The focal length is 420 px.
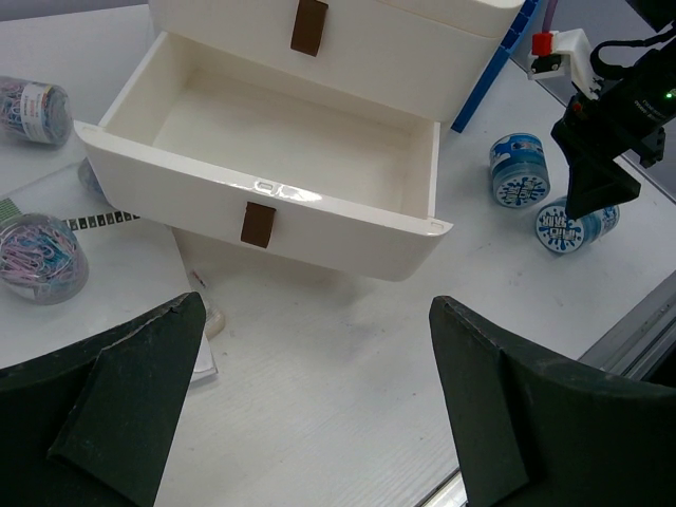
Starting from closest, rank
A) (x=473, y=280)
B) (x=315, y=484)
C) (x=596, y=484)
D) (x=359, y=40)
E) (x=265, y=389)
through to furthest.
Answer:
(x=596, y=484), (x=359, y=40), (x=315, y=484), (x=265, y=389), (x=473, y=280)

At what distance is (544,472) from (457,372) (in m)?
0.05

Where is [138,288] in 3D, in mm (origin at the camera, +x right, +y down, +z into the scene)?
(-170, 28, 367)

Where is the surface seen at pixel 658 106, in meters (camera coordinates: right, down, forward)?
(0.280, -0.129, 0.350)

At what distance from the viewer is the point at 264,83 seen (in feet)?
1.32

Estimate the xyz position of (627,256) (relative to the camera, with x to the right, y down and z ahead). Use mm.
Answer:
(386, -2, 532)

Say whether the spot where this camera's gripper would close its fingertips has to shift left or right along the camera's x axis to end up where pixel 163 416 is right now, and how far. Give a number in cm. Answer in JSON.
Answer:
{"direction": "left", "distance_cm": 4.2}

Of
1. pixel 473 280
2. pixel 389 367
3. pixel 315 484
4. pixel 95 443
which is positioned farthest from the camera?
pixel 473 280

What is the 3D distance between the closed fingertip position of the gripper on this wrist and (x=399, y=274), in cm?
19.7

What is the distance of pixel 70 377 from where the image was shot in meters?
0.08

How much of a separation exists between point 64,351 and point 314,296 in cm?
32.1

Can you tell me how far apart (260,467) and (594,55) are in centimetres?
46.9

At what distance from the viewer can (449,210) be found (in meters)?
0.51

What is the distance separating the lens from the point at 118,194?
1.027ft

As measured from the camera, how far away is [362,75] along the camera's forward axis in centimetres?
32.1

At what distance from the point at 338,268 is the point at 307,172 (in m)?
0.10

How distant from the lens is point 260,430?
33.9cm

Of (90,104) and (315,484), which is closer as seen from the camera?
(315,484)

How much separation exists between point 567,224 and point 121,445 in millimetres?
503

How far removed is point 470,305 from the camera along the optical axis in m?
0.44

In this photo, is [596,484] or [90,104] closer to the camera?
[596,484]

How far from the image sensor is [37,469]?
0.07 m

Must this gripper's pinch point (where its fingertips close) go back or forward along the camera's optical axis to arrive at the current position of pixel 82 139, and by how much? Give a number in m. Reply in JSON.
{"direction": "forward", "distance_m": 0.122}

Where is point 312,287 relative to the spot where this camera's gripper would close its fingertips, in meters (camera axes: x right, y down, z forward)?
(-0.012, 0.013, 0.264)

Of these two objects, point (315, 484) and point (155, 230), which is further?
point (155, 230)

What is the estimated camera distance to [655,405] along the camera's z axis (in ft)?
0.15
